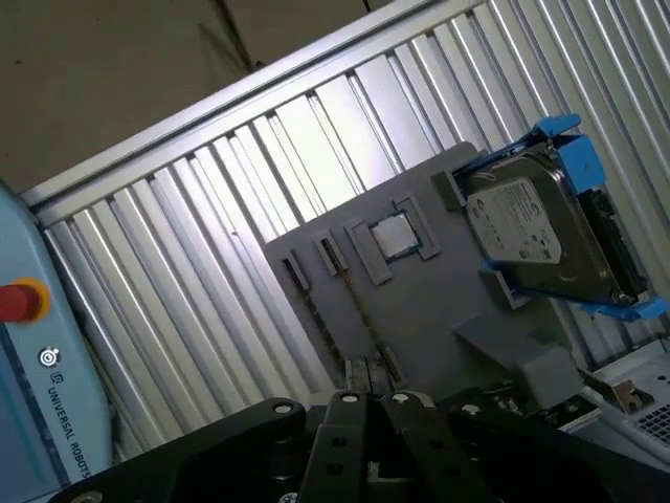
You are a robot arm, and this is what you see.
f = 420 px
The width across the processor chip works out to 3.2 centimeters.
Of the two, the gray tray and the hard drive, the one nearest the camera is the hard drive.
